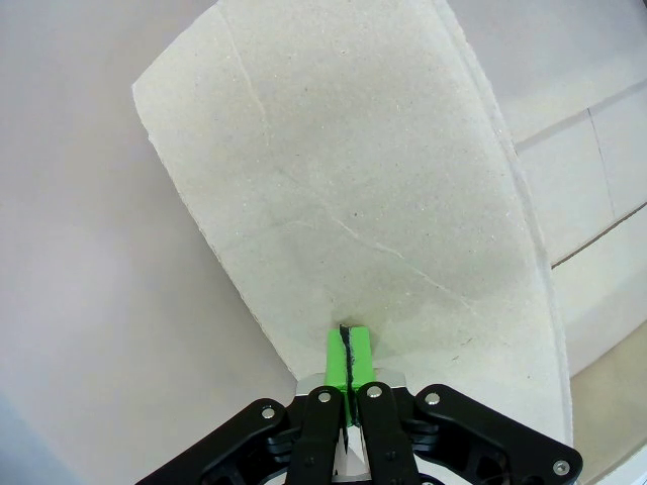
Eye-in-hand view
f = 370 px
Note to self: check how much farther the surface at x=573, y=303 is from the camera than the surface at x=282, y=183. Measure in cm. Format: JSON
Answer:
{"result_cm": 10.6}
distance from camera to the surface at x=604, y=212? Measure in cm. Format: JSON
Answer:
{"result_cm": 21.6}
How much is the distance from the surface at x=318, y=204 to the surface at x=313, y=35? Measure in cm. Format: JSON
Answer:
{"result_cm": 5.9}
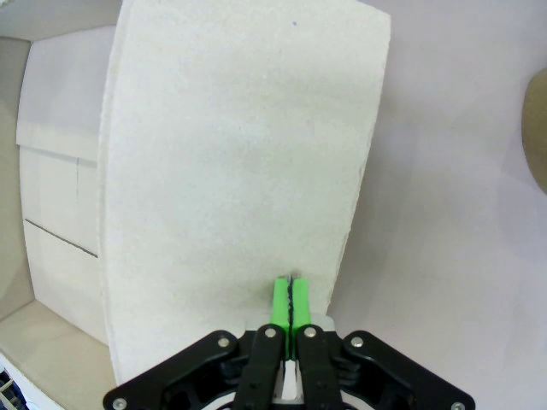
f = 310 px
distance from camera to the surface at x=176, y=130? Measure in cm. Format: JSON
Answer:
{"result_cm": 11.7}
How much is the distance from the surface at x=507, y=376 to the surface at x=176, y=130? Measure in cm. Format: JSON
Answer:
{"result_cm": 34.6}
